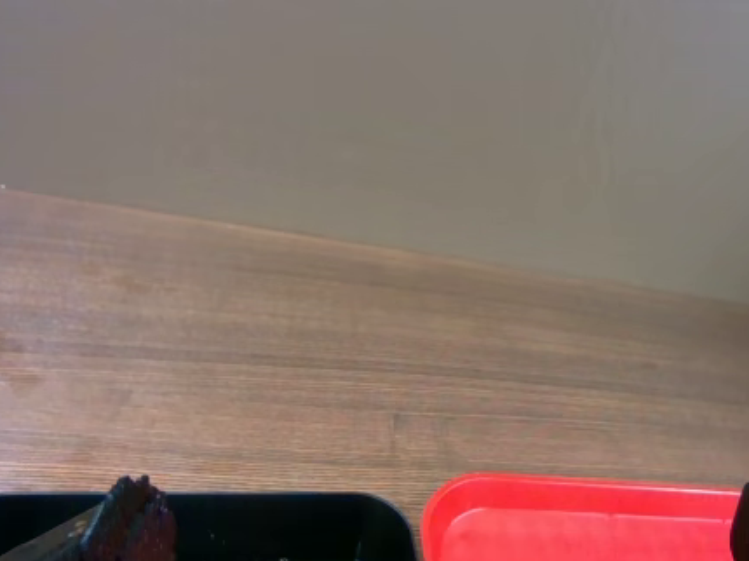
Hey, is the black glossy tray located at (302, 560) within 40 cm of your fingertips right now? yep
